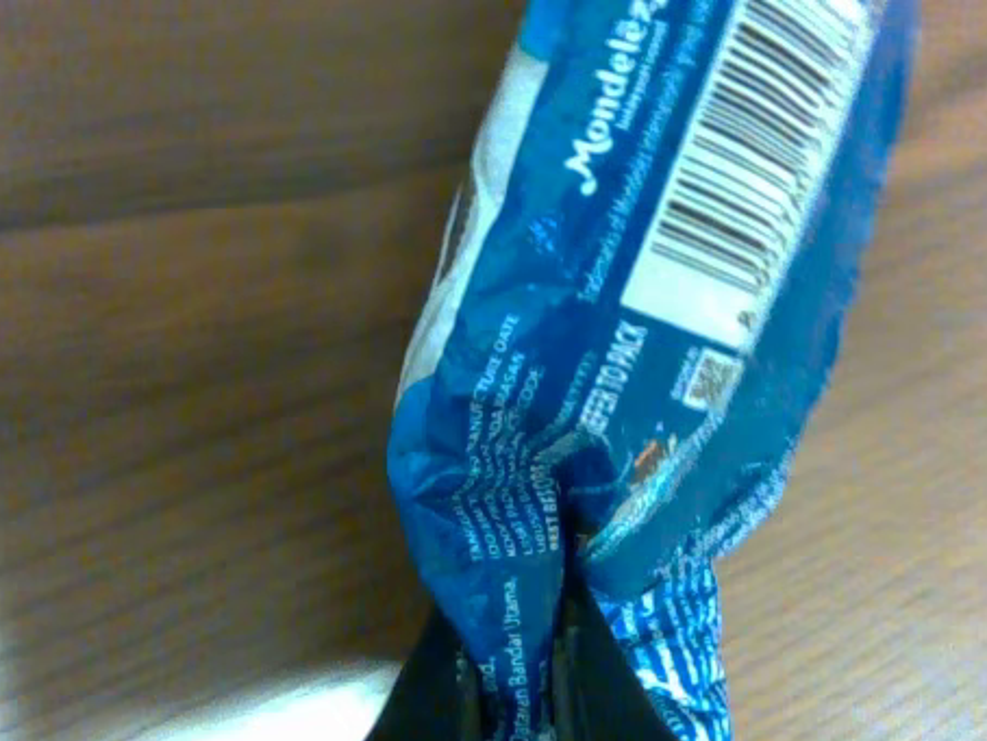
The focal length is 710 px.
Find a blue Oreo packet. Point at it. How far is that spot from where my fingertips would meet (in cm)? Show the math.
Where the fingertips would meet: pixel (496, 647), depth: about 9.5 cm
Blue Oreo packet: pixel (622, 350), depth: about 7.3 cm
Ahead = object depth - fingertip depth = 7.3 - 9.5 = -2.2 cm
Right of the fingertips: about 1.3 cm
Down from the fingertips: about -3.9 cm
Straight-line distance = sqrt(ahead^2 + right^2 + down^2) = sqrt((-2.2)^2 + 1.3^2 + (-3.9)^2) = 4.7 cm
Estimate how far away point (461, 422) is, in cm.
7.3
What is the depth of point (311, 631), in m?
0.096
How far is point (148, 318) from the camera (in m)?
0.083
